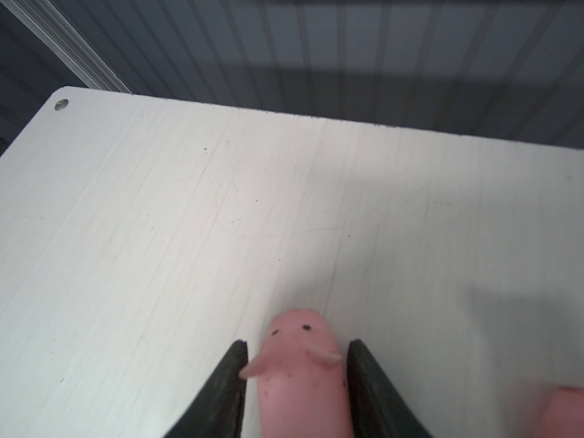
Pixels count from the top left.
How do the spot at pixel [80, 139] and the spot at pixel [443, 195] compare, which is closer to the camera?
The spot at pixel [443, 195].
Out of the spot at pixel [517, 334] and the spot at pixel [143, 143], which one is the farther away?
The spot at pixel [143, 143].
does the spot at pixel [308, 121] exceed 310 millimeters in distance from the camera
No.
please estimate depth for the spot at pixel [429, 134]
127 millimeters.
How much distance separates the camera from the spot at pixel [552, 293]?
92 millimeters.
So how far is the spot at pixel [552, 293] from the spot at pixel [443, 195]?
51 millimeters.
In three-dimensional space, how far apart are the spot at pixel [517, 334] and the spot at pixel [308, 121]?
133 millimeters.
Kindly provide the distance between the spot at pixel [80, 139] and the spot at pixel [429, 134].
233 millimeters.
